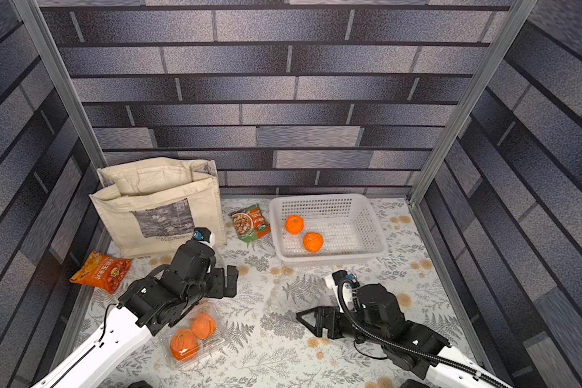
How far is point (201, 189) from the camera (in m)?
0.890
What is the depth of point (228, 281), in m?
0.664
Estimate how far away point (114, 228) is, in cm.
96.7
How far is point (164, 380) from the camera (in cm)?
81.9
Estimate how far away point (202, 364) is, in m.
0.843
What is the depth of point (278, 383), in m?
0.811
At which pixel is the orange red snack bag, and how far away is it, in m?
(104, 272), 0.970 m
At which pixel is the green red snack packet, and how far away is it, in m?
(250, 225), 1.136 m
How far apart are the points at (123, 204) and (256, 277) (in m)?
0.459
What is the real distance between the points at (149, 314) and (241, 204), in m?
0.786
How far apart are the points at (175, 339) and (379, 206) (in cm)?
88.1
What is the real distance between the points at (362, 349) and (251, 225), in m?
0.533
